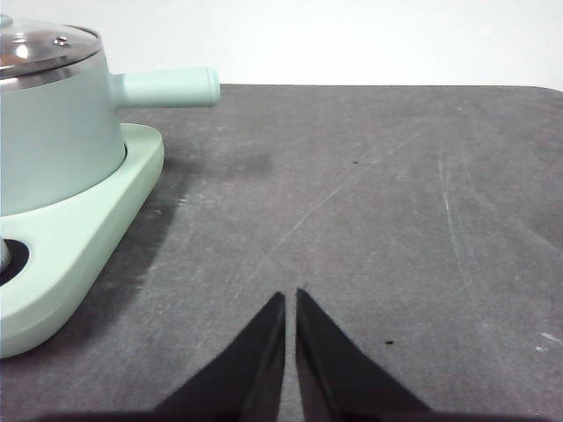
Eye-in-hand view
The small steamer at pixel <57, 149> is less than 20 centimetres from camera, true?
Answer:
No
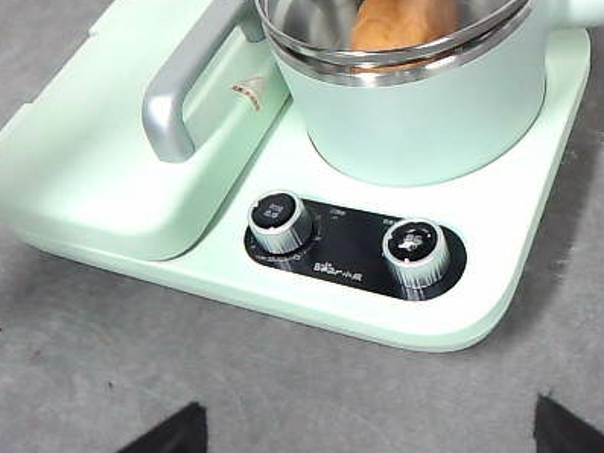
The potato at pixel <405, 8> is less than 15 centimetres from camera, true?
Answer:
No
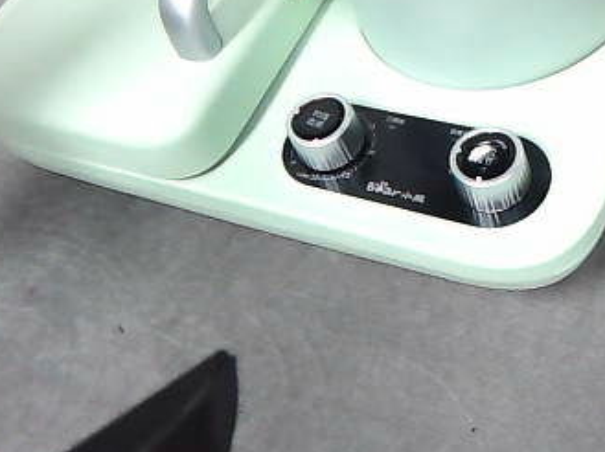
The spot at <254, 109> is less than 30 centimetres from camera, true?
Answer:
No
